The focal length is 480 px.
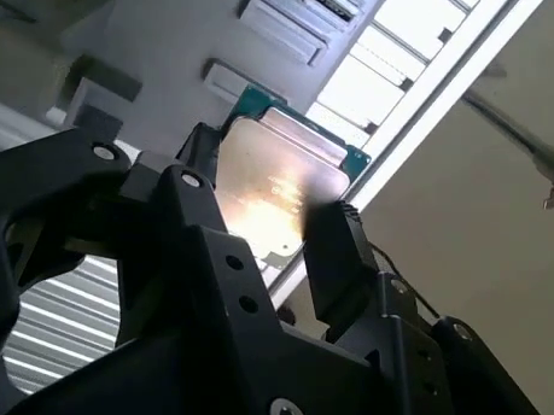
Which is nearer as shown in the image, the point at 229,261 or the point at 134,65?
the point at 229,261

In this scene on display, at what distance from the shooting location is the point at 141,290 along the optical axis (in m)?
0.095

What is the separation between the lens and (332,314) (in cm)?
13.1

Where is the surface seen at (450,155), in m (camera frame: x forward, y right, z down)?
(1.315, 0.472, -0.143)

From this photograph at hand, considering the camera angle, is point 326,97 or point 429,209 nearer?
point 326,97

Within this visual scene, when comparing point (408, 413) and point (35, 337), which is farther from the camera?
point (35, 337)

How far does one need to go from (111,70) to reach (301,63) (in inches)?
4.96

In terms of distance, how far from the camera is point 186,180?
4.26 inches

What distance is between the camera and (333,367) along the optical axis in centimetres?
8.3

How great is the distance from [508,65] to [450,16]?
1020mm

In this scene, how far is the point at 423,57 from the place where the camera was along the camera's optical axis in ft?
1.093

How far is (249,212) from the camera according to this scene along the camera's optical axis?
5.97 inches

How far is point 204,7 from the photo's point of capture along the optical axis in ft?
0.975

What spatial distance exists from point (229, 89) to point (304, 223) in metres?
0.187

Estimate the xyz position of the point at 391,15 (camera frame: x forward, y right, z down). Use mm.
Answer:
(315, 75, -127)

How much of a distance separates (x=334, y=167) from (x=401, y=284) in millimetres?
42

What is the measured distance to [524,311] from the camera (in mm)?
1669

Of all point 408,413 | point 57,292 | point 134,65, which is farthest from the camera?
point 57,292

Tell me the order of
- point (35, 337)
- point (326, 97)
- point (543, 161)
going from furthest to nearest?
point (543, 161)
point (35, 337)
point (326, 97)

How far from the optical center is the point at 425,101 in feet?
1.161

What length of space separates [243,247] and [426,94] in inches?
11.61

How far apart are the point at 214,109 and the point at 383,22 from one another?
0.419 ft

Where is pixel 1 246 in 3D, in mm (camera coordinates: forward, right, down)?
(68, -41, 6)
